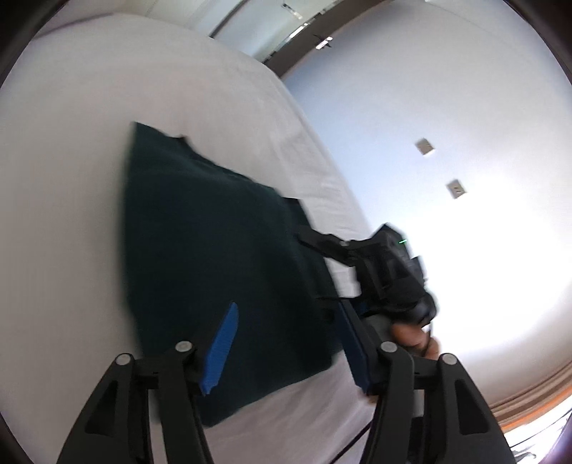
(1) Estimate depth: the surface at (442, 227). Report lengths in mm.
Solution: 1030 millimeters
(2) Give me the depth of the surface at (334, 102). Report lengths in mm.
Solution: 1480 millimeters
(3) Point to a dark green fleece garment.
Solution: (214, 249)
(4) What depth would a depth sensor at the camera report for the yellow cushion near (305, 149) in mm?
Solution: can't see any yellow cushion
